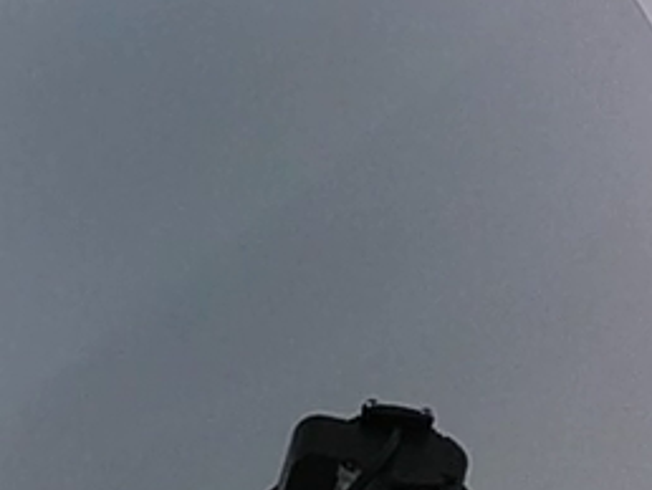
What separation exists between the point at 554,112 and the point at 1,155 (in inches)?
16.54

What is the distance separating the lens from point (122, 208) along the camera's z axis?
0.605 meters

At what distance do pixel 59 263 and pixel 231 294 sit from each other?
126 mm

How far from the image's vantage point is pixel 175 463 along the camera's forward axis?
2.052 feet

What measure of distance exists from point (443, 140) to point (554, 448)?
26.8 centimetres

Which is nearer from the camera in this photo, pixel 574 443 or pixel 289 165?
pixel 289 165

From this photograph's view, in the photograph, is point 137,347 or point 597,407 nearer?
point 137,347

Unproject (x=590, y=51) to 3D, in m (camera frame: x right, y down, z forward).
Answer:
(0.214, -0.154, 0.667)

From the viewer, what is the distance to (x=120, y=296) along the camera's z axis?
60.9cm

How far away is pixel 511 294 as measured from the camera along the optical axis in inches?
26.29

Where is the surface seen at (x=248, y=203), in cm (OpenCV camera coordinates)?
(-5.5, -3.0, 62.2)

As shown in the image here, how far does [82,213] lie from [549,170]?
35.7 cm

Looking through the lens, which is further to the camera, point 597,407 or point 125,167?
point 597,407

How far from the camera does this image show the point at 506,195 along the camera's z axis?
2.168 feet

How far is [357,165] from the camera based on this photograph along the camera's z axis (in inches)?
25.04

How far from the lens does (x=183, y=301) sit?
0.618 meters

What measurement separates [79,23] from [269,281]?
0.231 m

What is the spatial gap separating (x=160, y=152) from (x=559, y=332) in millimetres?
341

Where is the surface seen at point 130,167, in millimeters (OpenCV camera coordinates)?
(-139, -54, 603)

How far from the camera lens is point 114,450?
61.6 cm

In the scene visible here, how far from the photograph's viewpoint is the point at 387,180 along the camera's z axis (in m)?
0.641
